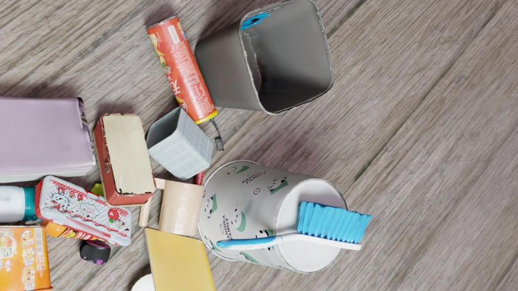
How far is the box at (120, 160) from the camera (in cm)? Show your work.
Edge pixels: (115, 113), (132, 205)
Real size parallel to the image plane ~ 17.4 cm
Size in the image = sqrt((132 - 115)**2 + (205 - 113)**2) = 94 px
Focal length ~ 570 px
Distance from the camera = focal length * real size / size in the image = 570 * 17.4 / 94 = 105.5 cm
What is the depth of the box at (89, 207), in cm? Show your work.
Edge pixels: (35, 193), (131, 227)
Real size parallel to the image plane ~ 18.3 cm
Size in the image = sqrt((131 - 35)**2 + (227 - 193)**2) = 102 px
Distance from the camera = focal length * real size / size in the image = 570 * 18.3 / 102 = 102.3 cm
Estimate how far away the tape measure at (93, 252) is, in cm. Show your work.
Edge pixels: (79, 252), (110, 252)
Real size parallel to the image plane ~ 6.0 cm
Size in the image = 110 - 79 = 31 px
Distance from the camera = focal length * real size / size in the image = 570 * 6.0 / 31 = 110.3 cm
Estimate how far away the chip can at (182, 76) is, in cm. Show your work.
Edge pixels: (160, 21), (204, 122)
Real size parallel to the image plane ~ 22.1 cm
Size in the image = sqrt((204 - 160)**2 + (122 - 21)**2) = 110 px
Distance from the camera = focal length * real size / size in the image = 570 * 22.1 / 110 = 114.5 cm
